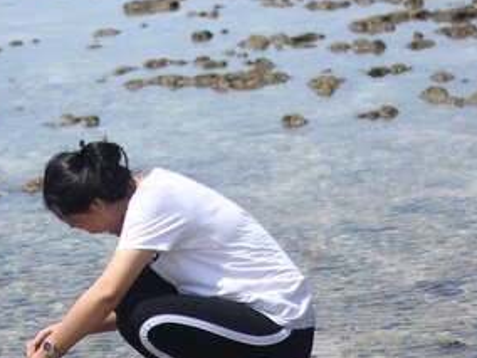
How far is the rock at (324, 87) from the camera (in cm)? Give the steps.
Endpoints: (308, 82), (344, 82)
Actual size ~ 33.5 cm
Apparent size = 344 - 308 = 36 px
Focal length ~ 1400 px
Depth = focal length * actual size / apparent size = 1400 * 33.5 / 36 = 1302.8 cm
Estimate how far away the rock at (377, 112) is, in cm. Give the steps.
Endpoints: (356, 115), (399, 113)
Actual size ~ 35.5 cm
Apparent size = sqrt((399 - 356)**2 + (115 - 113)**2) = 43 px
Depth = focal length * actual size / apparent size = 1400 * 35.5 / 43 = 1155.8 cm
